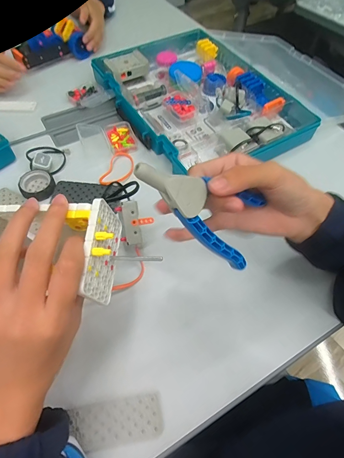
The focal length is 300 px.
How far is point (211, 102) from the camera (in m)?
0.515
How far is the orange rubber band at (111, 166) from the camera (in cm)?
47.3
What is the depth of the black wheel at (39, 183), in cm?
44.3
